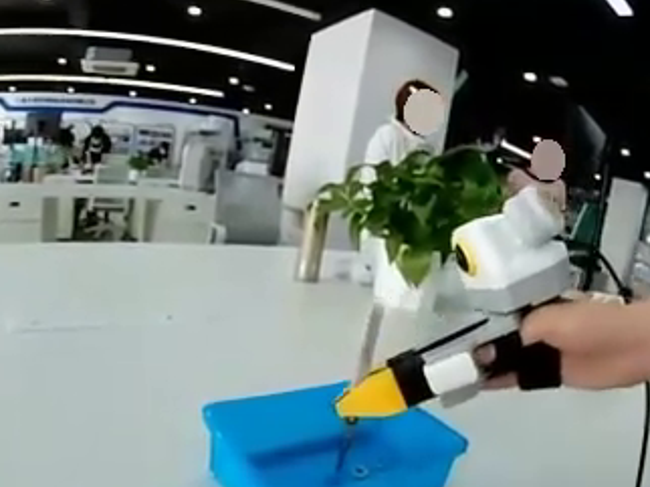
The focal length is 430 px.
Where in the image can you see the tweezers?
(346,445)

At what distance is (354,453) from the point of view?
0.334m

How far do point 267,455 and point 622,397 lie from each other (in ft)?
1.850

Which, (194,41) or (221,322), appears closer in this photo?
(221,322)

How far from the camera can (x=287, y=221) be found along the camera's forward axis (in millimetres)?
2914

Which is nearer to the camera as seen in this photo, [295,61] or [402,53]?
[402,53]

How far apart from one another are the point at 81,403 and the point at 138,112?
5.110m

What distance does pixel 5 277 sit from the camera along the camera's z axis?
62.4 centimetres

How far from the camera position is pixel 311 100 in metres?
3.415

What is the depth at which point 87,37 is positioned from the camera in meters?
3.858

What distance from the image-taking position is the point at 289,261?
110.0 cm

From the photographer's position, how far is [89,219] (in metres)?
4.078

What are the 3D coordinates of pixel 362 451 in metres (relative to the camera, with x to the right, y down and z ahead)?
(0.032, 0.179, 0.337)

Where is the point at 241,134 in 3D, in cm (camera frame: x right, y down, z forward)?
(-102.3, -135.9, 507.8)

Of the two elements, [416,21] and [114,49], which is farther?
[114,49]

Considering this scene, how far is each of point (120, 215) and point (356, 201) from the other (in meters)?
4.073

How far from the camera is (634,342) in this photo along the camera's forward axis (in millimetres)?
207

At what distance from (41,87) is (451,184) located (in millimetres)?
5607
